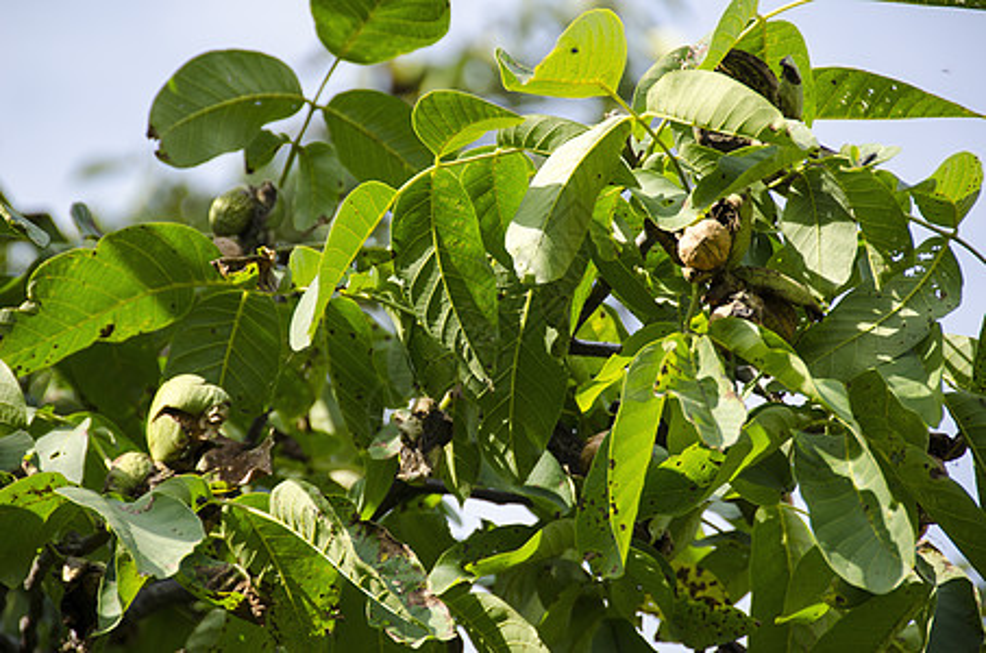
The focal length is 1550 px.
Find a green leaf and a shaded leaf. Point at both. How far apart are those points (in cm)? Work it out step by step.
Green leaf: pixel (621, 466), depth ~ 71.5 cm
Shaded leaf: pixel (447, 268), depth ~ 77.7 cm
Gap across the image ~ 12.5 cm
Depth gap = 77.7 - 71.5 = 6.2 cm
Total distance = sqrt(gap across the image**2 + depth gap**2) = sqrt(12.5**2 + 6.2**2) = 14.0 cm
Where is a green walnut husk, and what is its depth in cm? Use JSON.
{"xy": [183, 416], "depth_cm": 88.0}
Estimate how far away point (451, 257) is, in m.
0.779
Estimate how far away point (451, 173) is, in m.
0.784
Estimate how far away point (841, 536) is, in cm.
69.4
